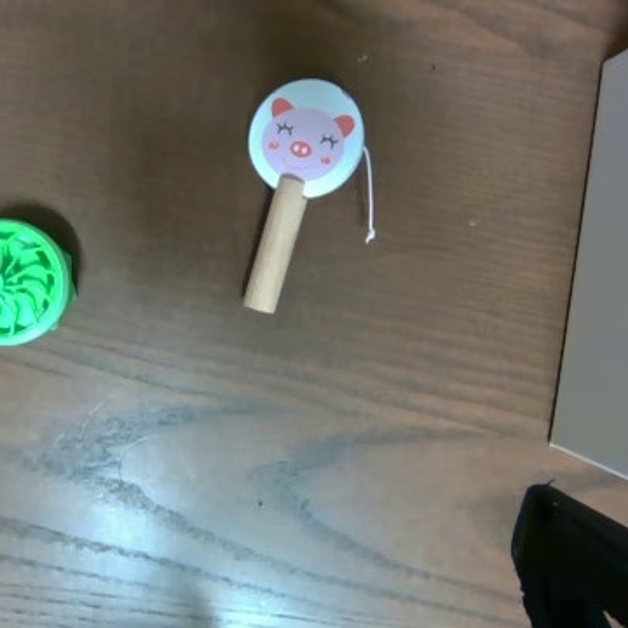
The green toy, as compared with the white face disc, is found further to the left in the image.
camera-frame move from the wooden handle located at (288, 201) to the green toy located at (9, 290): 11.5 centimetres left, 3.8 centimetres down and 1.2 centimetres back
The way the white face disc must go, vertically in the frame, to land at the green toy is down.
